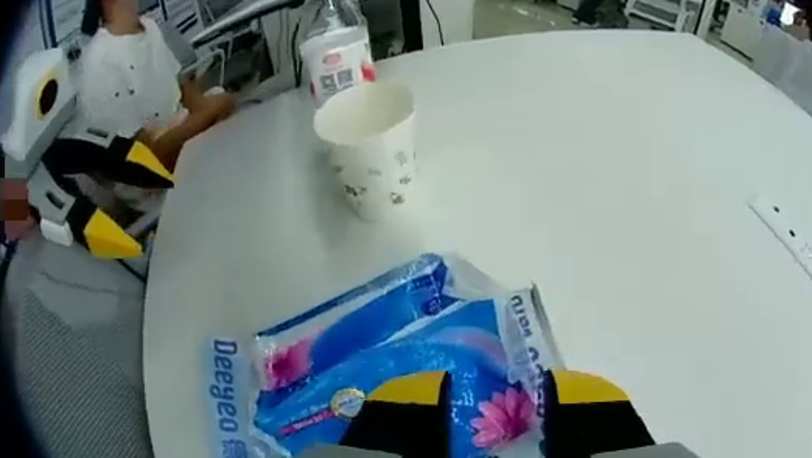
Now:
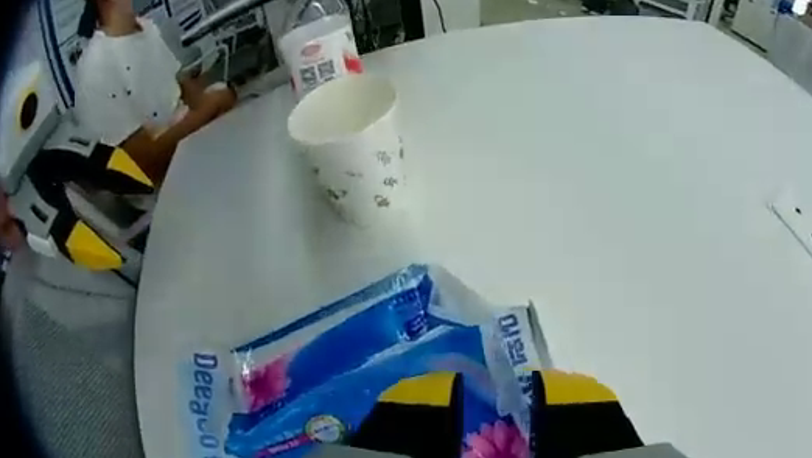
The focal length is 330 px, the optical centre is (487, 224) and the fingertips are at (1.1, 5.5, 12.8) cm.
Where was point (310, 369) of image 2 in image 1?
[332, 349]
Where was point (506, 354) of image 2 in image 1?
[516, 327]
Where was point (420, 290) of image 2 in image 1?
[435, 276]
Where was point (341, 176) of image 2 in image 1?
[362, 174]
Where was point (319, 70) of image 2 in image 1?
[338, 78]
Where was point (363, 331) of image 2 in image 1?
[382, 312]
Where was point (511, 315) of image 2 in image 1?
[516, 296]
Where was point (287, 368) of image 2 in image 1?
[309, 349]
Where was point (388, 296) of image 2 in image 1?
[404, 282]
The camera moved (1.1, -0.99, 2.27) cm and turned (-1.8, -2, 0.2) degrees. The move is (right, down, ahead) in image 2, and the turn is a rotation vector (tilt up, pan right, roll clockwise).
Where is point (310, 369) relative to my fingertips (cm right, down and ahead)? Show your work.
Match in image 1: (332, 349)
Lens distortion: too large to triangulate
Depth by eye ~ 13.4 cm
Right of the camera ~ -8.7 cm
Down from the camera ~ 7.2 cm
From the fingertips = (right, down, depth) - fingertips = (-8.7, 7.2, 13.4) - (1.1, 5.5, 12.8) = (-9.8, 1.7, 0.6) cm
Is that point where the fingertips would close? no
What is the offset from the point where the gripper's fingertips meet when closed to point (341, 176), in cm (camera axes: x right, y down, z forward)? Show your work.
Match in image 1: (362, 174)
Lens distortion: too large to triangulate
Depth by eye ~ 16.6 cm
Right of the camera ~ -7.9 cm
Down from the camera ~ -2.6 cm
From the fingertips = (right, down, depth) - fingertips = (-7.9, -2.6, 16.6) - (1.1, 5.5, 12.8) = (-9.0, -8.1, 3.8) cm
Is that point where the fingertips would close? no
